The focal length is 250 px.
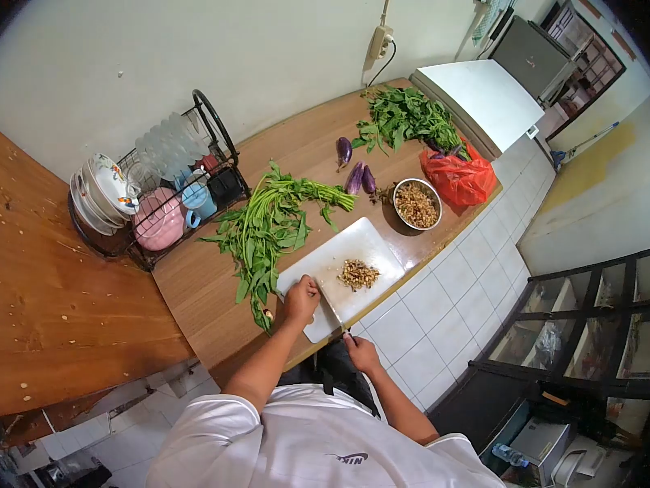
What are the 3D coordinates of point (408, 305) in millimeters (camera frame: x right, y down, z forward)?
(539, 387, 1499)

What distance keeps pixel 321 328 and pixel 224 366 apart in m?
0.322

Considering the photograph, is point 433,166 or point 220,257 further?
point 433,166

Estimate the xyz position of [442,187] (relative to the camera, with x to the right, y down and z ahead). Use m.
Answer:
(0.441, -0.214, 0.850)

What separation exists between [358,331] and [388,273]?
79.4 centimetres

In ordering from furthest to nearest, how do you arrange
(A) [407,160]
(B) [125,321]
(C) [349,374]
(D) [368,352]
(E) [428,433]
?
(A) [407,160] > (C) [349,374] > (D) [368,352] > (B) [125,321] > (E) [428,433]

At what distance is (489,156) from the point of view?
0.914 meters

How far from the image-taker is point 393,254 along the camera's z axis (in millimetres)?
786

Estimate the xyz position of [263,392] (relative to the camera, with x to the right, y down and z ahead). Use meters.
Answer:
(-0.116, 0.284, 0.409)

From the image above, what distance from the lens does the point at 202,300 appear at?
683mm

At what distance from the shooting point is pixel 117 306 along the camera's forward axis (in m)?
0.426

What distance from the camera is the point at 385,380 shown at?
51.0cm

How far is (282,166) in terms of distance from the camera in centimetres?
82.2

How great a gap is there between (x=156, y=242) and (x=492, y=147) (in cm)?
134.9

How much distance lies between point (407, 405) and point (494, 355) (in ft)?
4.767

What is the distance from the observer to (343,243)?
2.554 feet

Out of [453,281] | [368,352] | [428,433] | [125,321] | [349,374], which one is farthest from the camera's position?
[453,281]

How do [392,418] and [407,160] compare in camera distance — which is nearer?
[392,418]

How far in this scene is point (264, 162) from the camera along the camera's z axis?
2.700ft

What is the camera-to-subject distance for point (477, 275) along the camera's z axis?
1602 millimetres

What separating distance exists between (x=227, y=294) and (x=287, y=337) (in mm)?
266

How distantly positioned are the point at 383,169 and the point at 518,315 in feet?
5.524

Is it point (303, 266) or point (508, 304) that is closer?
point (303, 266)
